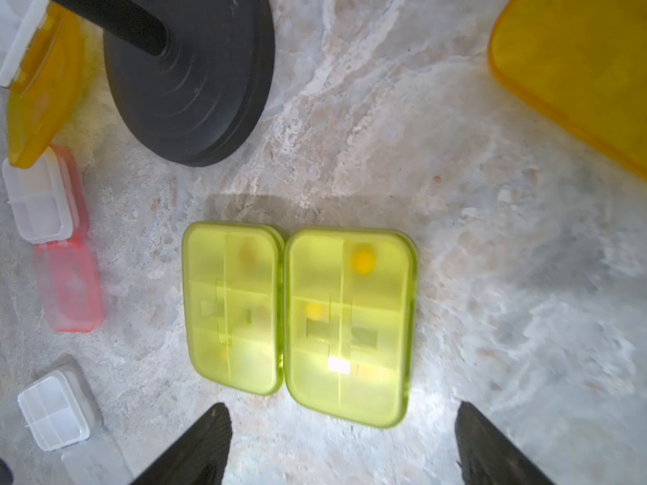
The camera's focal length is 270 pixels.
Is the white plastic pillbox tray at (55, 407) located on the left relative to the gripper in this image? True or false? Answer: True
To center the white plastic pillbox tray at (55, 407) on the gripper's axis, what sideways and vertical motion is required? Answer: You'd move 27.0 cm to the left and 14.5 cm down.
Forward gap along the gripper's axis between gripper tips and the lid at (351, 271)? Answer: Roughly 5.8 cm ahead of the tips.
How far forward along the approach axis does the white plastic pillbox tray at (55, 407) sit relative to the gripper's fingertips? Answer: 10.9 cm along the approach axis.
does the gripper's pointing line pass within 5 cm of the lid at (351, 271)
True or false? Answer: True
